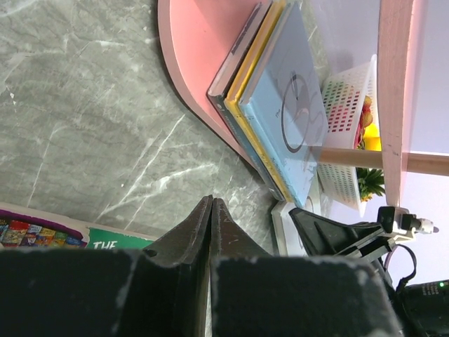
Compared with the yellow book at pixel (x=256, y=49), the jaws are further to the left in the image.
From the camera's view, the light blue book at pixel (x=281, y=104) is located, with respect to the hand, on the right.
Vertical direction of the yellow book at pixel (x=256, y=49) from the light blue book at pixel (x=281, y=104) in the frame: up
